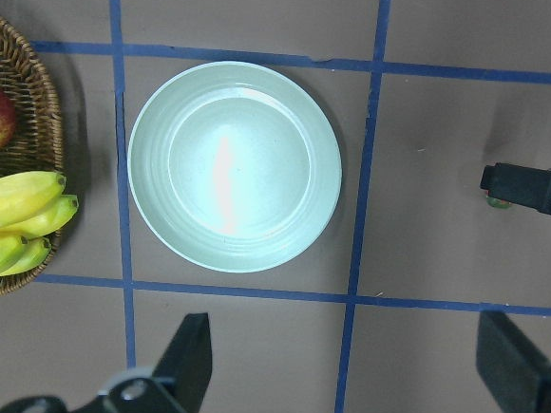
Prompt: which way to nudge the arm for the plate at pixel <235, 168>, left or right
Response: left

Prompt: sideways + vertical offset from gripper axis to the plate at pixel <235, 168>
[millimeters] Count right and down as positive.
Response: [-91, -24]

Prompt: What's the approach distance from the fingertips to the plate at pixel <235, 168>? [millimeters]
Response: 277

